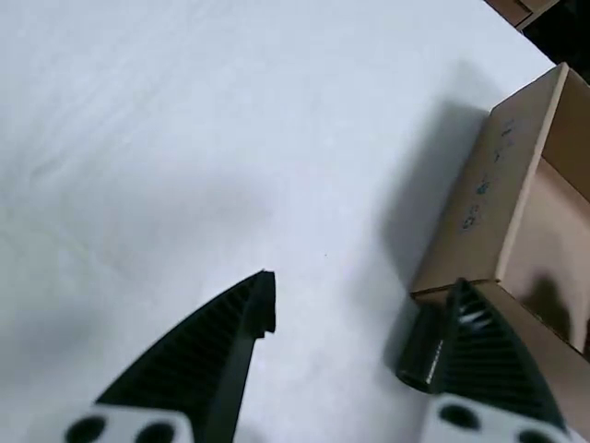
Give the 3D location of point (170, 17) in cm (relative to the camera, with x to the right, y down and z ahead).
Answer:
(-5.1, -8.6, 18.3)

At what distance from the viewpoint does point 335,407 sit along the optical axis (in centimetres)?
17.3

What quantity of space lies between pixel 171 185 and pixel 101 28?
6.9cm

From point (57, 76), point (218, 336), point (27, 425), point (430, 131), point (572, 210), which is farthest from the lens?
point (572, 210)

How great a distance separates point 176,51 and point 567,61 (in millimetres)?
1415

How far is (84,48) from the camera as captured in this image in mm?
163

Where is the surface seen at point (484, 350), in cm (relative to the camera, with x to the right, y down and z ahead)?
(4.3, 2.9, 9.3)

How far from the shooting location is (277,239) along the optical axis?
0.587 ft

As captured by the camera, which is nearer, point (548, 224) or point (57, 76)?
point (57, 76)

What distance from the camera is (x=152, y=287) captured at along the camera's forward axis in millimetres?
153

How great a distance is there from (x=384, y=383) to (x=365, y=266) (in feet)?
0.17

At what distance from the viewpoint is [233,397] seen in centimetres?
9.6

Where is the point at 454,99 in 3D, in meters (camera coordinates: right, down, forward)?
(0.101, -0.071, 0.253)

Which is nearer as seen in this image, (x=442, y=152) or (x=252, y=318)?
(x=252, y=318)

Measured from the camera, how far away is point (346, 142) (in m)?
0.21

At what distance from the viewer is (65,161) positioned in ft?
0.49

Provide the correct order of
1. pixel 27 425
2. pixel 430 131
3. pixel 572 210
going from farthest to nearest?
1. pixel 572 210
2. pixel 430 131
3. pixel 27 425

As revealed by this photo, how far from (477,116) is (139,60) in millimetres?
199

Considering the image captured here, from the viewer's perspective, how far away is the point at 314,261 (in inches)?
7.26

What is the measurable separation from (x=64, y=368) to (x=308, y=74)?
0.534ft

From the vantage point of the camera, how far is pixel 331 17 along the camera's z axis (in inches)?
8.86

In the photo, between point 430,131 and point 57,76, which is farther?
point 430,131
